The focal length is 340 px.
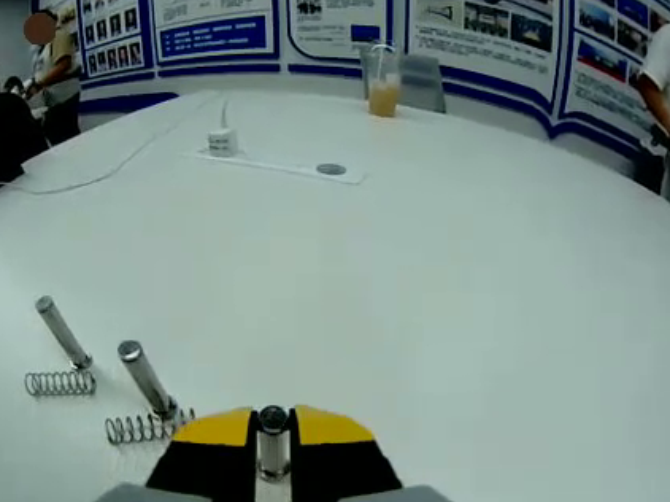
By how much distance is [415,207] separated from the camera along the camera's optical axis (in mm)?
376

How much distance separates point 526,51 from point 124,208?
2.129 metres

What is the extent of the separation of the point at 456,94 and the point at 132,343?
212.9 centimetres

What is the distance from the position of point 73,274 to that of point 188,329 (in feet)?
0.466

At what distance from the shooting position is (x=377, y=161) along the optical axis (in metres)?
0.489

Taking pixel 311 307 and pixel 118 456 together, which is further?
pixel 311 307

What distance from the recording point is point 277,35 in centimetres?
189.9

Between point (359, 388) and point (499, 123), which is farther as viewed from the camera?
point (499, 123)

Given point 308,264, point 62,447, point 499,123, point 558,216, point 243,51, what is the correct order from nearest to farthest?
point 62,447
point 308,264
point 558,216
point 499,123
point 243,51

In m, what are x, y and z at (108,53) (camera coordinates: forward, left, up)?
(2.284, 2.109, 1.986)

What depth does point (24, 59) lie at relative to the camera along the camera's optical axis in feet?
7.416

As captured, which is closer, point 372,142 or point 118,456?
point 118,456

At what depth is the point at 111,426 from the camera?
5.42 inches

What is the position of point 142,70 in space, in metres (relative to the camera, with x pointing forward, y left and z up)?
(2.330, 1.669, 1.666)

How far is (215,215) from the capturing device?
1.081ft

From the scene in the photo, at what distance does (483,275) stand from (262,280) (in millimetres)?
194

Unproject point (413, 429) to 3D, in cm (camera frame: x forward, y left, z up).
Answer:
(16.4, -4.7, -9.8)

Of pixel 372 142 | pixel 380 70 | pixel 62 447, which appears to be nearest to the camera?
pixel 62 447

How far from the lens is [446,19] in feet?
5.039

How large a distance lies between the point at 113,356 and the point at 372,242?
236mm

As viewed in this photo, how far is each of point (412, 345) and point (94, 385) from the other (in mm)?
208

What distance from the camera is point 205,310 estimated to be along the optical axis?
0.731 feet

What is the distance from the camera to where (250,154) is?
47.7 cm
